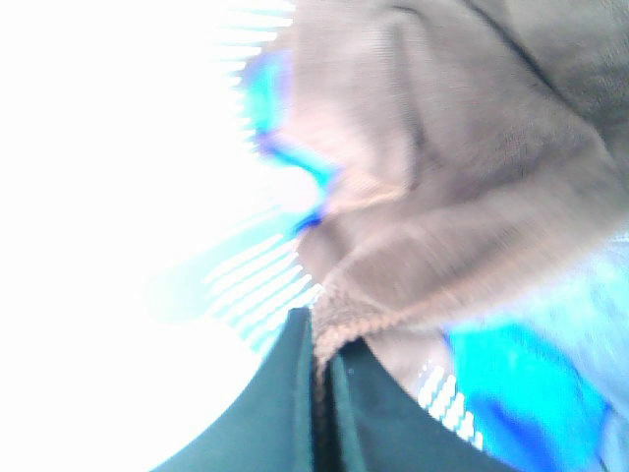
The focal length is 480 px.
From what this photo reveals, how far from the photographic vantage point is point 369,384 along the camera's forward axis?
0.269ft

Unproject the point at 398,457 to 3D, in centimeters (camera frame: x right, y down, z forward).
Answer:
(1.1, 3.0, 6.1)

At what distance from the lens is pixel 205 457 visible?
0.062 m

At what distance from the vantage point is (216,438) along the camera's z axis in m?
0.067

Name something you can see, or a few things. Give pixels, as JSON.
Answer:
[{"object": "towel", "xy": [452, 187]}]

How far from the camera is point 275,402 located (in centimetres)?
7.7

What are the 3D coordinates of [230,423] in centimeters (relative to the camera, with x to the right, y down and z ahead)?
(-1.2, 3.0, 7.1)

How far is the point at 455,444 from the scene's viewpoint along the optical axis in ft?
0.211

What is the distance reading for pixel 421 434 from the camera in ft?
0.220

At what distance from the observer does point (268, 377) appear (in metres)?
0.085

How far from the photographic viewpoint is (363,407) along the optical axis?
75 millimetres
